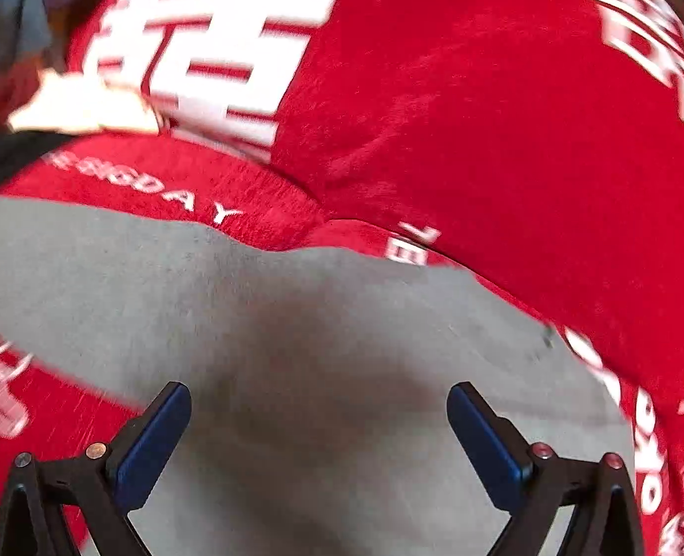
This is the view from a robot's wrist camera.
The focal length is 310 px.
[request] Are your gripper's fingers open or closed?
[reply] Open
[request] For this image, is the spot at (x=524, y=228) less than 0.46 m away from the camera? (Y/N)
[reply] Y
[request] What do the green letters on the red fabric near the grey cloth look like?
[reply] The letters on the red fabric are white, not green, and they are printed in capitals.
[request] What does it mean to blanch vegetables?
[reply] Boil briefly, then cool in ice water
[request] whether the spot at (x=409, y=507) is farther from the viewer than the spot at (x=456, y=100)
(Y/N)
[reply] N
[request] depth check: the spot at (x=330, y=445) vs the red cloth at (x=498, y=132), which is farther
[reply] the red cloth at (x=498, y=132)
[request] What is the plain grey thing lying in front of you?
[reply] It is a piece of grey fabric, possibly a garment.
